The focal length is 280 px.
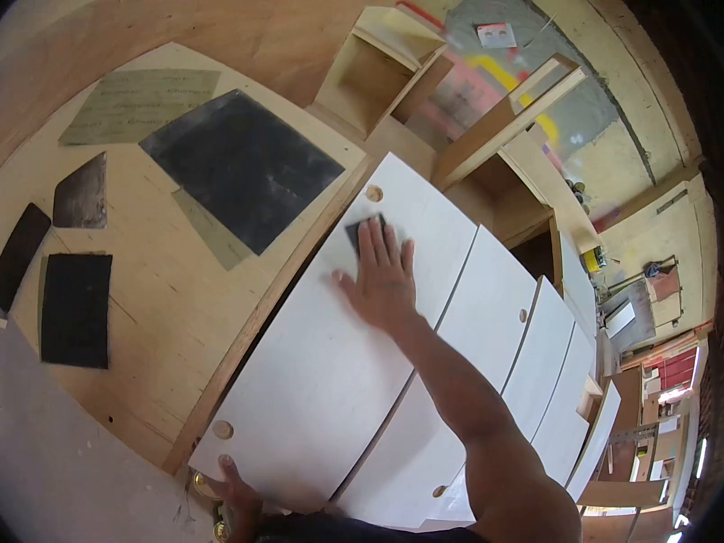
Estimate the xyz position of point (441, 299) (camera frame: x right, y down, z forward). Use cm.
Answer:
(14.6, 5.2, 49.6)

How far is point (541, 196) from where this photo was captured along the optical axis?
157.8cm

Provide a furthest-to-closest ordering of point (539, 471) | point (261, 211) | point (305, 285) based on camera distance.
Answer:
point (305, 285) → point (261, 211) → point (539, 471)

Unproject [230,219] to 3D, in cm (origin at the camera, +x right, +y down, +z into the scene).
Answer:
(-17.2, -6.8, 33.1)

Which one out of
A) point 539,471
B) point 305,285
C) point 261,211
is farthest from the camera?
point 305,285

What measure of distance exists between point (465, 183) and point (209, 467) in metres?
2.664

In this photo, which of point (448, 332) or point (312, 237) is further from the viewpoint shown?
point (448, 332)

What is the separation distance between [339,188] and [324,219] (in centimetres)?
6.8

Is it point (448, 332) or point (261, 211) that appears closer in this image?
point (261, 211)

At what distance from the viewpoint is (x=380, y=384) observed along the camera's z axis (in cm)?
42.1

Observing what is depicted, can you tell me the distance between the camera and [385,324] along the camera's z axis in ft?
1.304

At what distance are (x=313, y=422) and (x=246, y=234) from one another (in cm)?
28.7

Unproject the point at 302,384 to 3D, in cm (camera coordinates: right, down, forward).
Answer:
(-8.4, 16.2, 36.9)

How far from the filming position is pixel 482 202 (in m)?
2.263

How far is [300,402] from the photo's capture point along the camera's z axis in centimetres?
36.5

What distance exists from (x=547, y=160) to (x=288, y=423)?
6.391 ft

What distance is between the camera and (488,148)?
5.140ft

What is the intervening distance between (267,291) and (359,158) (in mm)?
299

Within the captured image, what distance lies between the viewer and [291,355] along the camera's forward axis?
1.212 feet

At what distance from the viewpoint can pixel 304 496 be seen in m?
0.342

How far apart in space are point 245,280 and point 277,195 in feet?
0.442

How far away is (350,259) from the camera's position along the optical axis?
436 mm

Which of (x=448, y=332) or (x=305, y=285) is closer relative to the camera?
(x=305, y=285)
